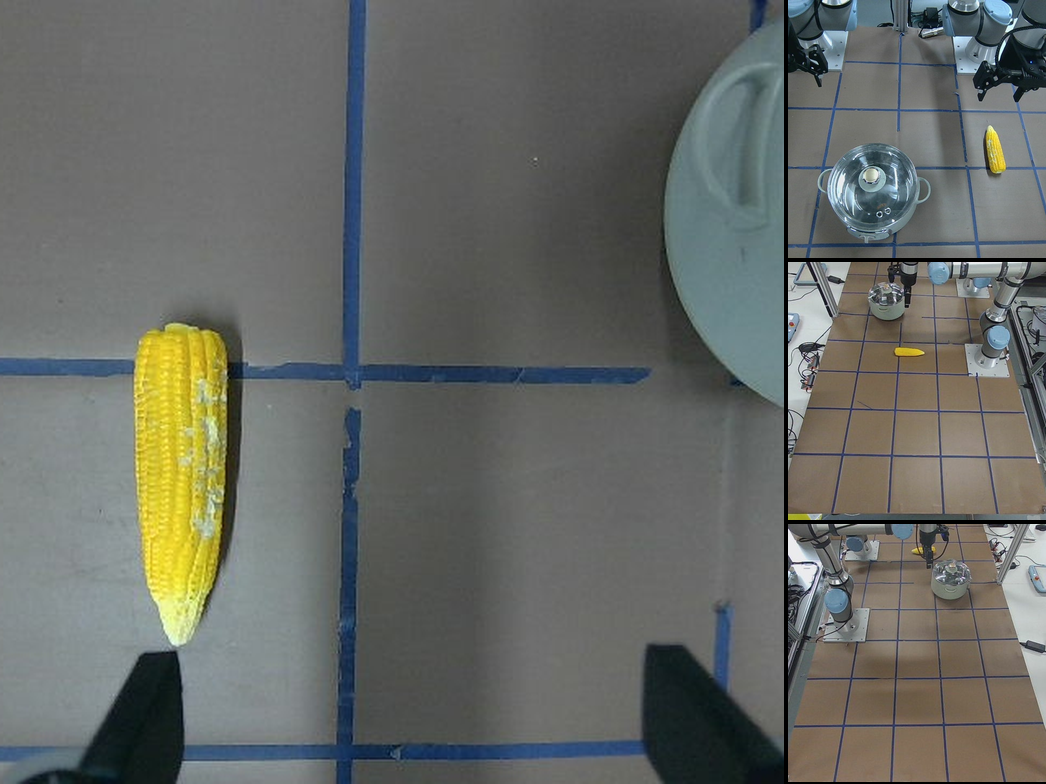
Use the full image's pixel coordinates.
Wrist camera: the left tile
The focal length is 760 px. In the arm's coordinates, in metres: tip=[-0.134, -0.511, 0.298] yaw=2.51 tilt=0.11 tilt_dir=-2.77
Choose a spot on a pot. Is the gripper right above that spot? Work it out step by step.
Pot: at (776, 229)
Going straight down, the gripper lands at: (342, 480)
Offset right in the picture ≈ 0.196 m
Offset up in the picture ≈ 0.126 m
Picture right, in the arm's axes = (cos(yaw), sin(yaw)) = (cos(2.51), sin(2.51)) = (-0.807, 0.590)
Picture up, in the arm's axes = (-sin(yaw), cos(yaw)) = (-0.590, -0.807)
Move = offset right * picture right + offset up * picture up = 0.196 * (-0.807, 0.590) + 0.126 * (-0.590, -0.807) = (-0.233, 0.014) m
New position = tip + move = (-0.134, -0.511) + (-0.233, 0.014) = (-0.367, -0.497) m
Length of the move = sqrt((-0.233)^2 + 0.014^2) = 0.233 m
Lined up (within 0.02 m)? 0.233 >= 0.02, so no
